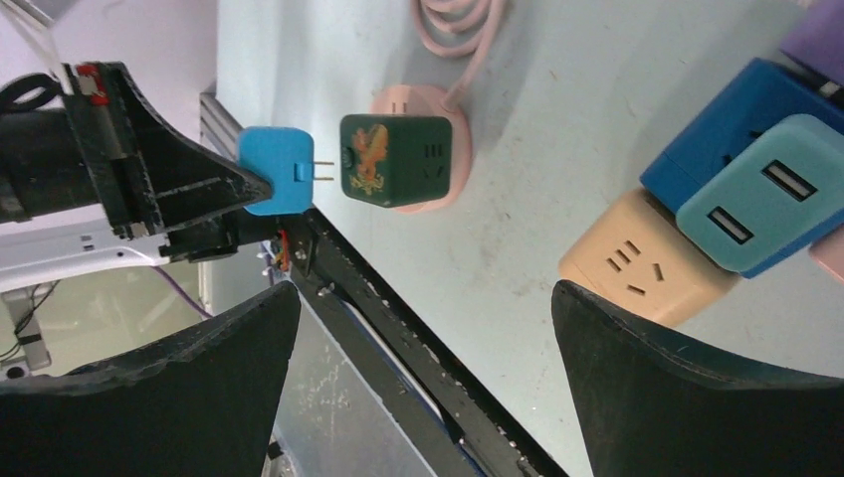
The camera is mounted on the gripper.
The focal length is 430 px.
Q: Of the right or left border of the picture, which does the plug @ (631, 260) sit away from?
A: left
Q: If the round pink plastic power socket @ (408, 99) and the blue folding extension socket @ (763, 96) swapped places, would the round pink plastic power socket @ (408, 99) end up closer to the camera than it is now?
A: yes
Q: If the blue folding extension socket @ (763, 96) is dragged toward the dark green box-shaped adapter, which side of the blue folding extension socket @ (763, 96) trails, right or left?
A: right
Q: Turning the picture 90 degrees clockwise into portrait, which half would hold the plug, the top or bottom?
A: bottom
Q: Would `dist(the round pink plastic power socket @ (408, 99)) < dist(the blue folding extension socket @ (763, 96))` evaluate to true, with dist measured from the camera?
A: no
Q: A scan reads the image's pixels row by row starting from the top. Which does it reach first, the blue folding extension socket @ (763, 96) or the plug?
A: the blue folding extension socket
